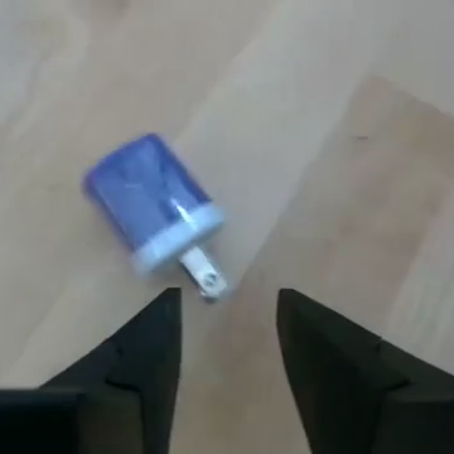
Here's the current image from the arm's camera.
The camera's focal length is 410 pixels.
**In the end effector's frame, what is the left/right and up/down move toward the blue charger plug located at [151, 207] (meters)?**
0.020 to the left; 0.024 up

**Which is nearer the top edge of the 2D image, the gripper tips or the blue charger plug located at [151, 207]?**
the blue charger plug located at [151, 207]

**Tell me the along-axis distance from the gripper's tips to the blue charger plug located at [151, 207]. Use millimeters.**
9

